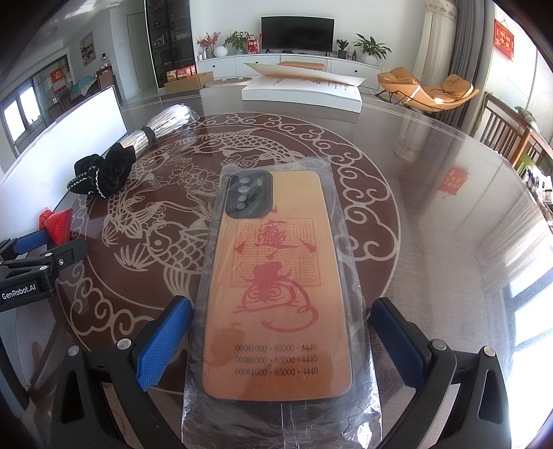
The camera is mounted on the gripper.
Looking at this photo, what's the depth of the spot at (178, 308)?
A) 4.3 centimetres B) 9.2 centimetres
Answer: B)
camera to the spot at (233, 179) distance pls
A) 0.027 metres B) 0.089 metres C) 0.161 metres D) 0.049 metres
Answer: C)
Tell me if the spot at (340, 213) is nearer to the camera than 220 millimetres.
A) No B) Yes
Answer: B)
